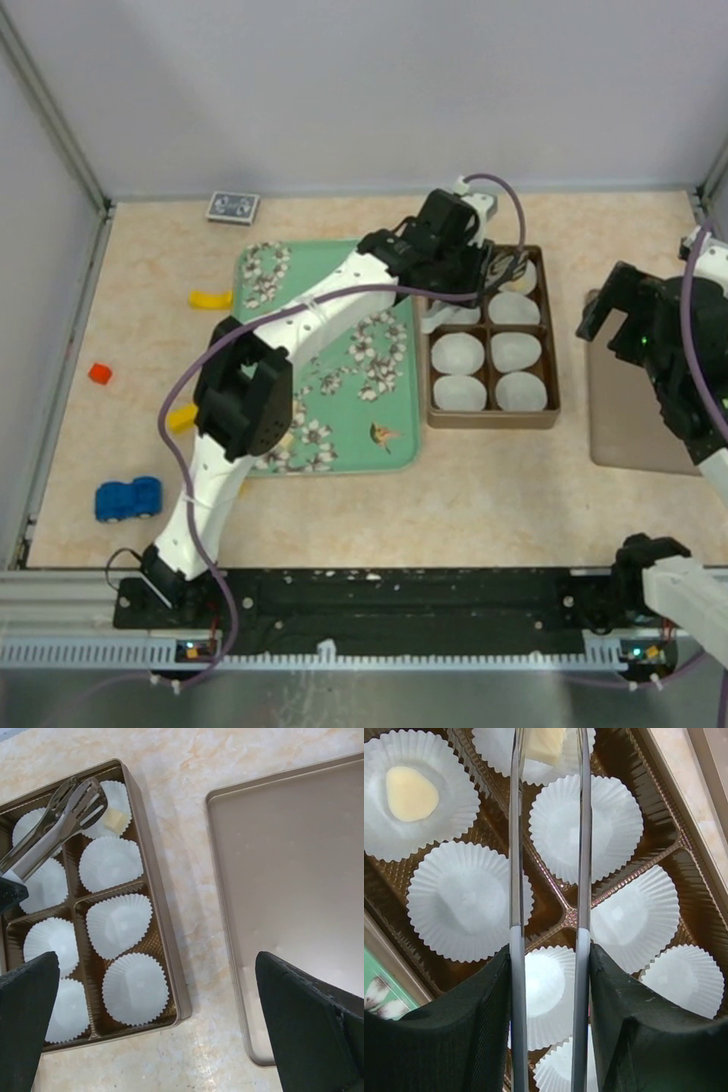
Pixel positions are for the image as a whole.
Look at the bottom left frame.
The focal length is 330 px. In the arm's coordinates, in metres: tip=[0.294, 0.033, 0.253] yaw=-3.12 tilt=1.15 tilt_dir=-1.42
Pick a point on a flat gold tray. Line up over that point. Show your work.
Flat gold tray: pixel (329, 887)
Where the gripper would land: (218, 983)
Gap right in the image ≈ 0.126 m
Gap up in the image ≈ 0.101 m
Image right, in the arm's axes = (cos(yaw), sin(yaw)) = (cos(-3.12), sin(-3.12)) = (-1.000, -0.022)
Image up, in the arm's axes = (-sin(yaw), cos(yaw)) = (0.022, -1.000)
Move = gap right * image right + gap up * image up = 0.126 * (-1.000, -0.022) + 0.101 * (0.022, -1.000) = (-0.124, -0.104) m
Target = tip + move = (0.294, 0.033) + (-0.124, -0.104) = (0.170, -0.071) m
Length of the move = sqrt((-0.124)^2 + (-0.104)^2) = 0.162 m
Lined up before moving (within 0.02 m)? 0.162 >= 0.02, so no
